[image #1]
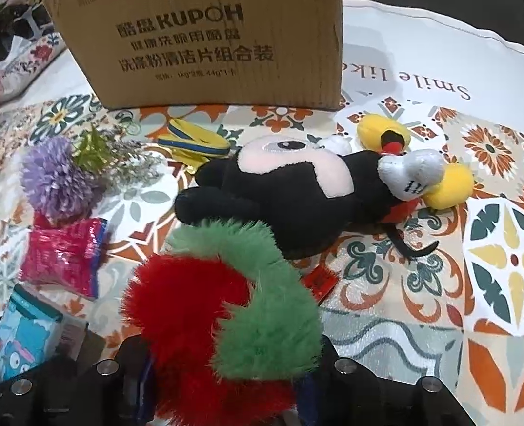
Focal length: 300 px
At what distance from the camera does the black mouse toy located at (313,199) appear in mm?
121 mm

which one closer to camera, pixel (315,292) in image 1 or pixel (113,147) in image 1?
pixel (315,292) in image 1

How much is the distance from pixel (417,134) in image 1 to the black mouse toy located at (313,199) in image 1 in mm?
145 mm

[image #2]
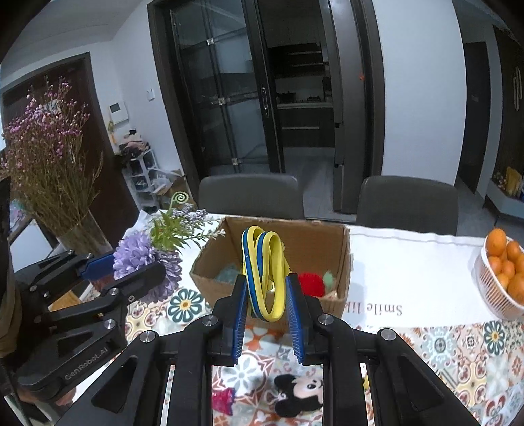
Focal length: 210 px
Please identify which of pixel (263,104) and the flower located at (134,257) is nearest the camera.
the flower located at (134,257)

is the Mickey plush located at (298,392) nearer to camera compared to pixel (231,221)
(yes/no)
yes

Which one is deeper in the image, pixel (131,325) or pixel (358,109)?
pixel (358,109)

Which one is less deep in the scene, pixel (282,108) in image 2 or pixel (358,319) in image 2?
pixel (358,319) in image 2

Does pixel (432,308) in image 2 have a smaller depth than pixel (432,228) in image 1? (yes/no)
no

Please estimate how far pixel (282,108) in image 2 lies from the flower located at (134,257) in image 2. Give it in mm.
3271 mm

